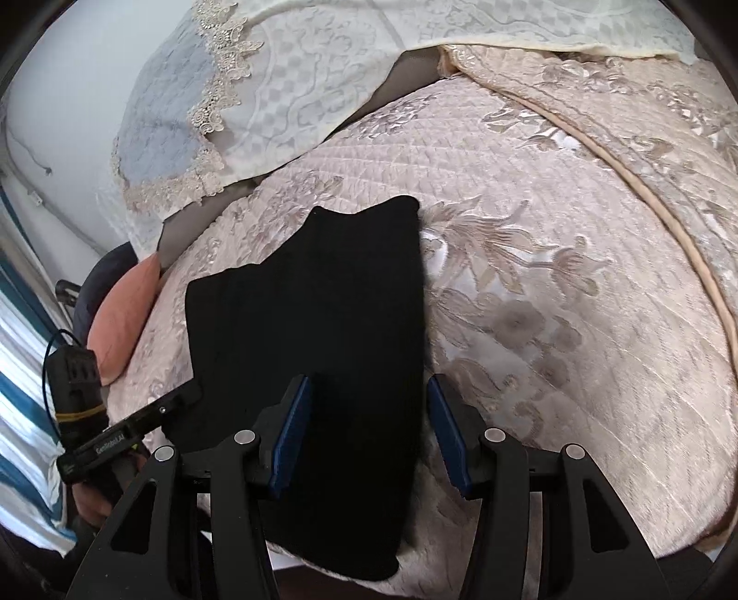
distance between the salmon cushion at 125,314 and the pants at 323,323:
754 mm
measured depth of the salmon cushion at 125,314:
571 mm
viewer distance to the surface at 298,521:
112 mm
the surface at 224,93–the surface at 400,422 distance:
654 mm
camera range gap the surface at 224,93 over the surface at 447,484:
312 mm
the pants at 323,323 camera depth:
170 mm
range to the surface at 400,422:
118 mm
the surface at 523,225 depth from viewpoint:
132 mm
